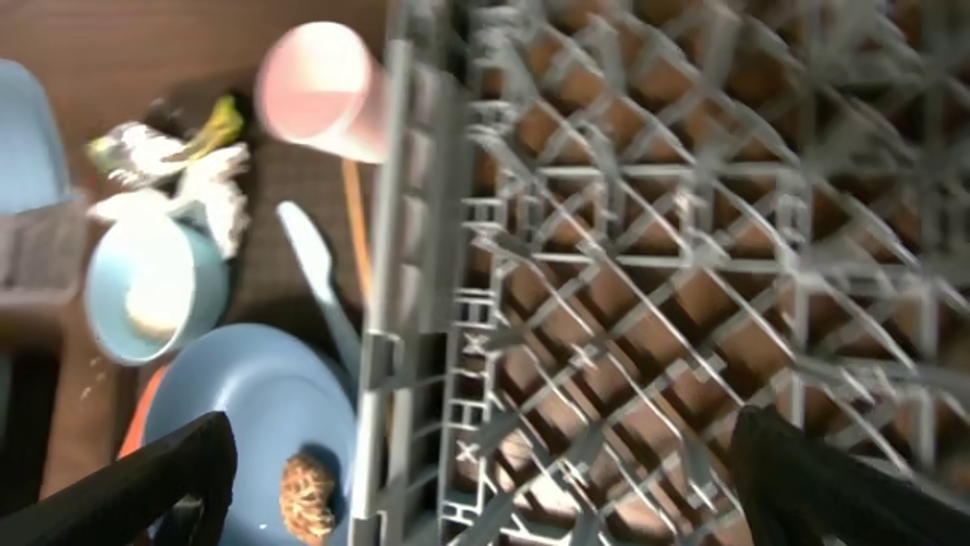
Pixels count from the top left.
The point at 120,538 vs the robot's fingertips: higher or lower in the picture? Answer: lower
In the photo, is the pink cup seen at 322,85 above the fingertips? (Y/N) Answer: Y
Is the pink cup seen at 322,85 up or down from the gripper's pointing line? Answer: up
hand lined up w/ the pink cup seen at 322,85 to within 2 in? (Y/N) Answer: N
